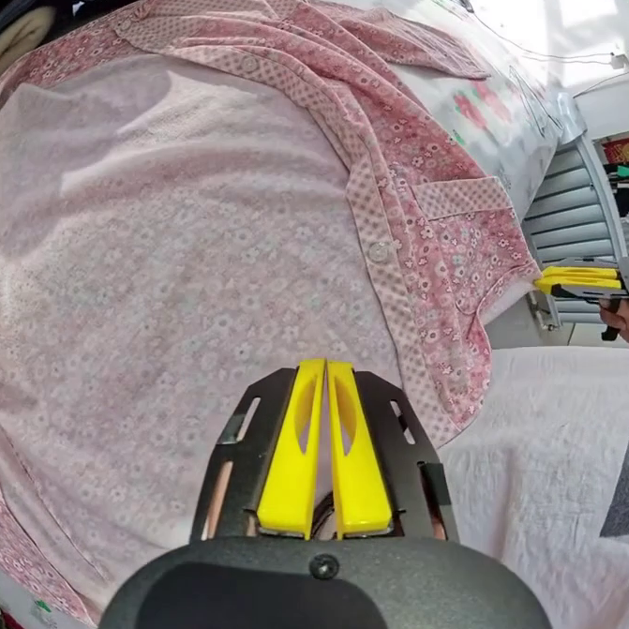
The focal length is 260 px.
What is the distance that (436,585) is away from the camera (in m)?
0.031

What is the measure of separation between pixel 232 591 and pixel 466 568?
0.050 meters

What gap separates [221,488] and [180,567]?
0.085 ft

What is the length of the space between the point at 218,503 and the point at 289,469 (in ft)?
0.074

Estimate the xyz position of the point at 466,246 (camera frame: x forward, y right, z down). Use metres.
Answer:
(0.304, 0.192, -0.095)

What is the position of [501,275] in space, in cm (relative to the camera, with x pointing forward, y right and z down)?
(32.8, 27.0, -6.8)

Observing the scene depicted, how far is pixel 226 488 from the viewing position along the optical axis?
0.198 feet

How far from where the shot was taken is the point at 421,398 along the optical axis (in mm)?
262

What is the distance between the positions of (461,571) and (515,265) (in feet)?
1.380

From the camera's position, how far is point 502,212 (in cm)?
30.2

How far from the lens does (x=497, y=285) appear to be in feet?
1.068

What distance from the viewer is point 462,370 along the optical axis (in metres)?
0.267

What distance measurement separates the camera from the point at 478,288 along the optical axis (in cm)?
31.2

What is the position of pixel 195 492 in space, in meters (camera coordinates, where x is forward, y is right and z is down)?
(0.182, -0.108, 0.149)

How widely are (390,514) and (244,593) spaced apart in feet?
0.135

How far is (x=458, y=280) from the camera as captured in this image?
29.5 centimetres

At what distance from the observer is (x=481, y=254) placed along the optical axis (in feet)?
1.031
